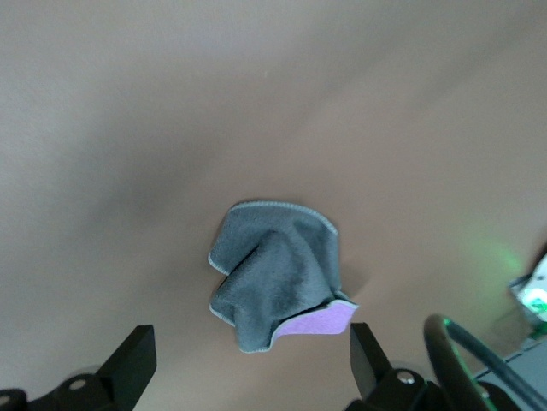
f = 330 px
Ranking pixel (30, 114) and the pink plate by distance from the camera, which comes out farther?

The camera can't see the pink plate from here.

